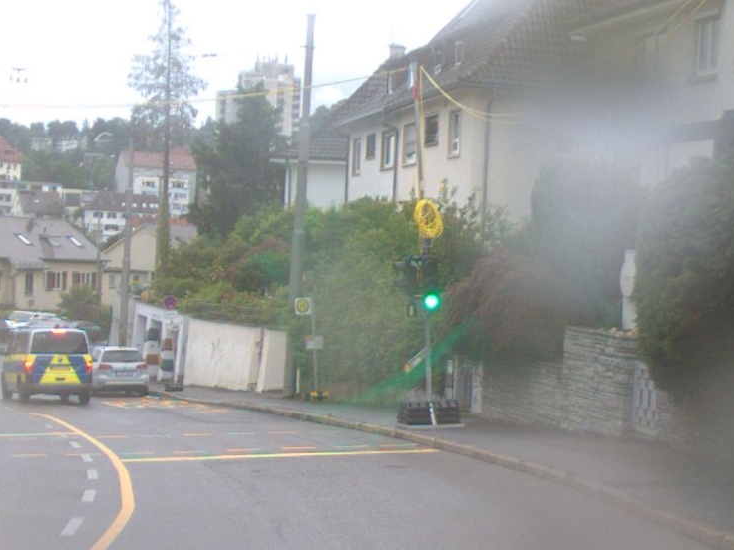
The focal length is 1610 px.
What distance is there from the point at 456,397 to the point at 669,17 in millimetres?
9509

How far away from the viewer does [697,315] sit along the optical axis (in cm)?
1962

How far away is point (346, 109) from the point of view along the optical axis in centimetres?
7641

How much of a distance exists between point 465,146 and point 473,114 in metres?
1.26

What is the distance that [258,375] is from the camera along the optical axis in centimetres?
4931

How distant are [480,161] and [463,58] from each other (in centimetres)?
605

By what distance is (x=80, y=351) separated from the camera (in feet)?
142

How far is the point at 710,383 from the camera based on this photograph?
21108 millimetres

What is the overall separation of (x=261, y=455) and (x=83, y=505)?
7.24 metres

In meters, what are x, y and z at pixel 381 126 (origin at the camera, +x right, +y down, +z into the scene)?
(0.58, -5.41, 61.79)

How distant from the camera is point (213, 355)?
53.9 metres

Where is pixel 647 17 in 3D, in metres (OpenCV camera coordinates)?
(6.28, -5.47, 35.98)

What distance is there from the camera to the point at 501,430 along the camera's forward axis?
27210 mm

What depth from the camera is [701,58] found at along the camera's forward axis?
3420cm

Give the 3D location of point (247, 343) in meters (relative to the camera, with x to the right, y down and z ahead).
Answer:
(-3.70, 2.03, 50.28)

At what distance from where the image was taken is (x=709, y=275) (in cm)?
1959

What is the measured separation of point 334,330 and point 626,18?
10371mm
